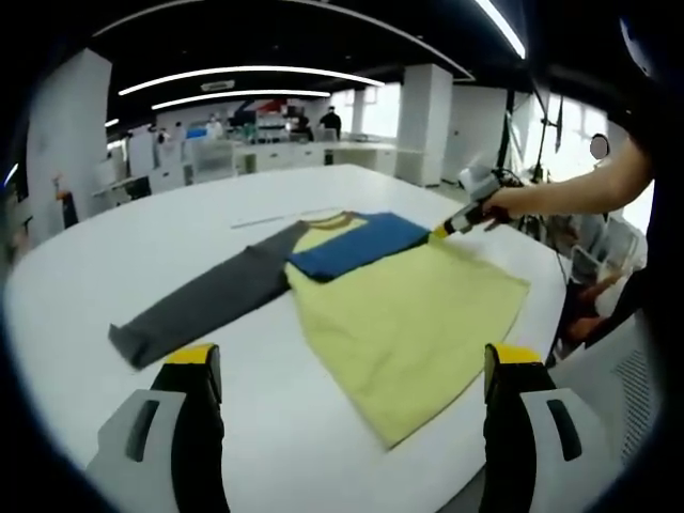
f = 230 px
Question: How far does the camera sit from the surface at <409, 77>? Tell me briefly.
Answer: 3435 millimetres.

Question: I'd like the distance from the camera to the surface at <165, 255>. Answer in a sentence.
Answer: I'd say 341 millimetres.

Question: With the surface at <544, 203> as zero, what's the depth of the surface at <529, 263>? Tell me briefly.
Answer: Around 128 millimetres deeper.

Question: What depth would a depth sensor at the camera report for the surface at <327, 215>? Tell me briefly.
Answer: Around 552 millimetres.

Question: Camera-to-surface at <308, 415> range? Answer in a sentence.
Answer: The surface at <308, 415> sits about 154 millimetres away.

